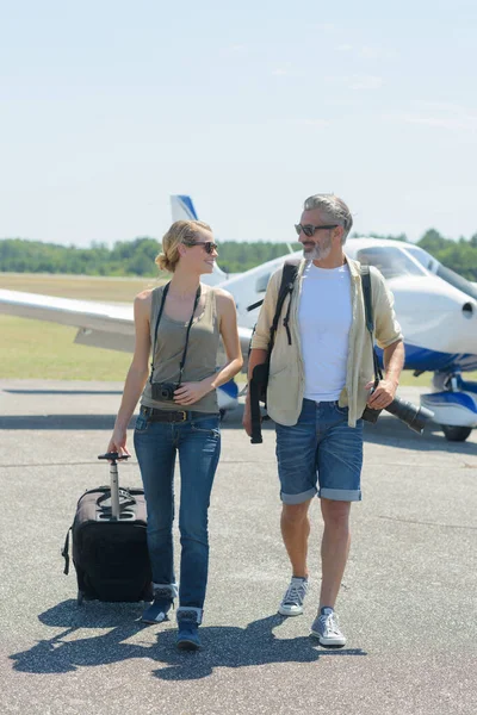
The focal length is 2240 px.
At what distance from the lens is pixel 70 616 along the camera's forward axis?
33.0ft

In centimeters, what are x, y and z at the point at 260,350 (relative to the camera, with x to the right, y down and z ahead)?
(10, -3, 987)

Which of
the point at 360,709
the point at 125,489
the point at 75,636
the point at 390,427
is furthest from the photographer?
the point at 390,427

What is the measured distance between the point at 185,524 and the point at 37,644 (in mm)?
781

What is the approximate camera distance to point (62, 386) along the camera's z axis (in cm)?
3528

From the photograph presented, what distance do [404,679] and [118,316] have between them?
800 inches

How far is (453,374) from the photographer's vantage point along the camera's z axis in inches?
999

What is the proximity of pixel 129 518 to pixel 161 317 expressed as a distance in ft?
3.94

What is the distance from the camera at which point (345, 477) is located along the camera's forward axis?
373 inches

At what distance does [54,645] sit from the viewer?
9.20 meters

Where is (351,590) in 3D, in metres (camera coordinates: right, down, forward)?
(0.56, 1.16, 11.19)

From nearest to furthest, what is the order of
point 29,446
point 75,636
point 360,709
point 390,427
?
1. point 360,709
2. point 75,636
3. point 29,446
4. point 390,427

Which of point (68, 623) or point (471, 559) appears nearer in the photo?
point (68, 623)

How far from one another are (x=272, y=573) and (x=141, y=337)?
98.5 inches

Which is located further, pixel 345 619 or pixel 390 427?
pixel 390 427

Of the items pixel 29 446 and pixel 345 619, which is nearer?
pixel 345 619

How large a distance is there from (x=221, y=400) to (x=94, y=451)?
585 centimetres

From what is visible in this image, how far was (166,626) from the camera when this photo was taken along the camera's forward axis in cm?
986

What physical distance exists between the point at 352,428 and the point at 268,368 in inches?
19.7

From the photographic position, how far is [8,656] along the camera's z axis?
891 centimetres

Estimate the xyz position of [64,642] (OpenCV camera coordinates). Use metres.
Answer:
(-0.72, 1.18, 9.27)

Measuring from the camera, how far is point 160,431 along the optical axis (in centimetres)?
948

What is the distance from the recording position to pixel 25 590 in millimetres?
10828
